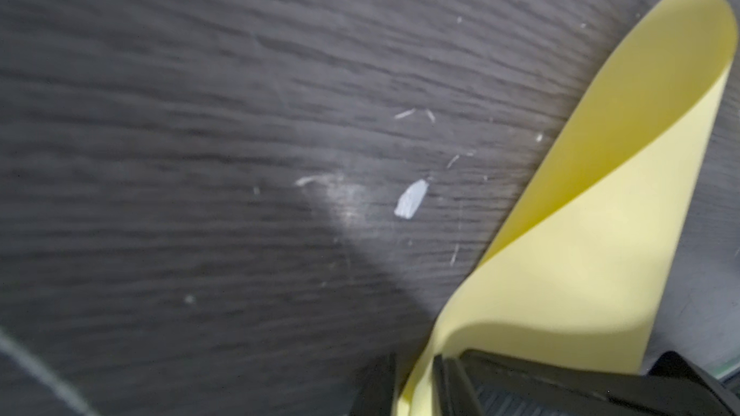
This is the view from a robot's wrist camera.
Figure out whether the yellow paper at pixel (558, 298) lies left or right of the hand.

right

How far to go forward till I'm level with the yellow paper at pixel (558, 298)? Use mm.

13

